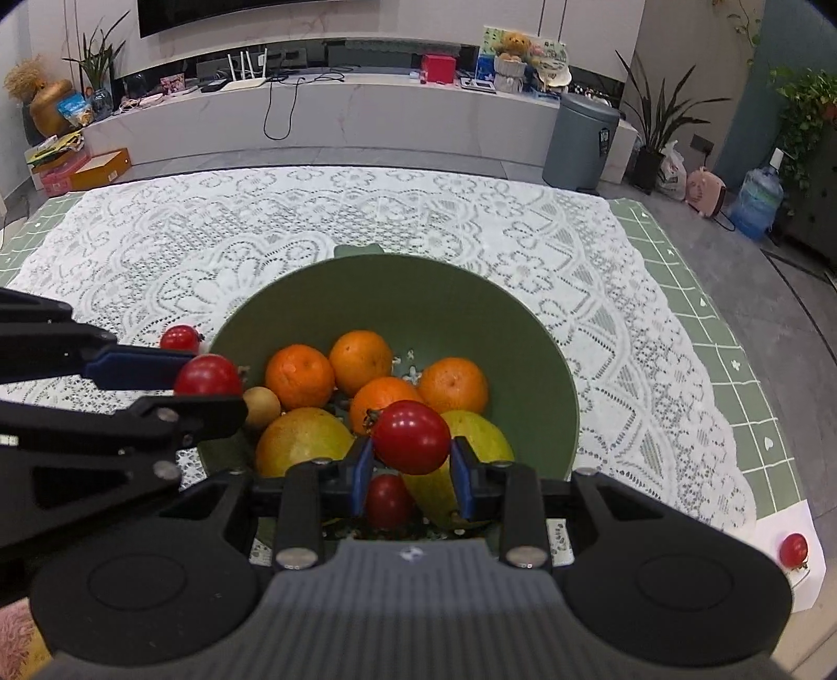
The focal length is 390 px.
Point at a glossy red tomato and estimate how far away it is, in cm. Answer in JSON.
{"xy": [411, 438], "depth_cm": 13.4}
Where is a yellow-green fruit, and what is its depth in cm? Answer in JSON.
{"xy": [301, 435], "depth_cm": 18.9}
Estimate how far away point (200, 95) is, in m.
1.291
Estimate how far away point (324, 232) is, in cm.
40.4
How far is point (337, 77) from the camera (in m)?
1.389
